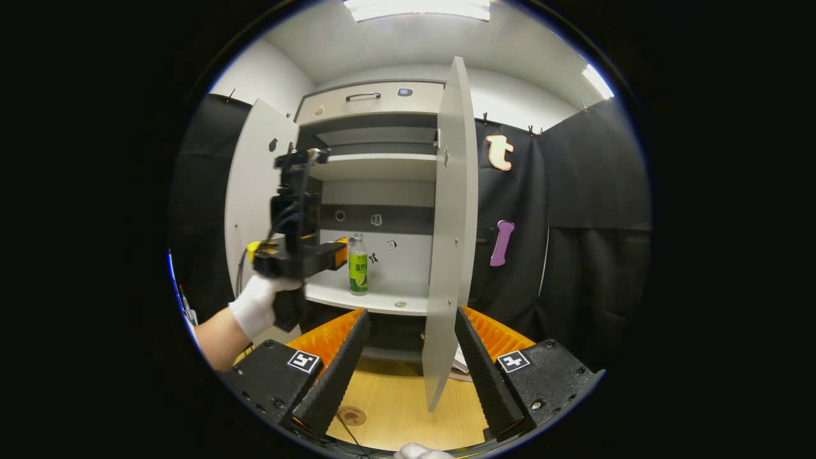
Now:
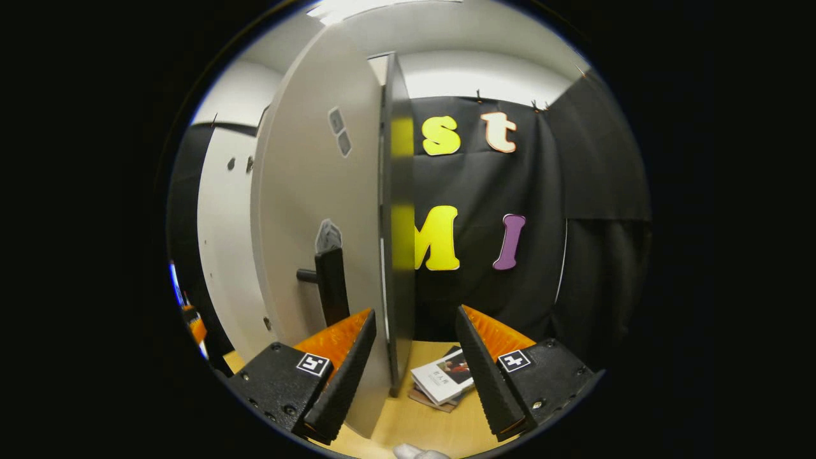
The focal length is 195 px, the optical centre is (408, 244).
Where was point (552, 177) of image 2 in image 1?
[538, 192]
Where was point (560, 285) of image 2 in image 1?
[541, 281]
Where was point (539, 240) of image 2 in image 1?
[525, 243]
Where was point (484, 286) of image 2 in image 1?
[479, 280]
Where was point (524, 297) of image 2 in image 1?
[511, 291]
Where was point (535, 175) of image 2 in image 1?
[524, 190]
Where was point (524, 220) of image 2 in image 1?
[513, 226]
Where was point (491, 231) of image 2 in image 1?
[484, 234]
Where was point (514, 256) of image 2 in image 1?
[504, 255]
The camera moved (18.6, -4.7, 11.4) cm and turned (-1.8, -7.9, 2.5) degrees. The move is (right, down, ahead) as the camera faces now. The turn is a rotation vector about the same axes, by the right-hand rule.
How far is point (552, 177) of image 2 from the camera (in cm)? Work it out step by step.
Match in image 1: (538, 192)
Lens distortion: too large to triangulate
Estimated depth ≈ 72.8 cm
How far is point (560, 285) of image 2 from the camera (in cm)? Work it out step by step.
Match in image 1: (541, 281)
Lens distortion: too large to triangulate
Estimated depth ≈ 77.5 cm
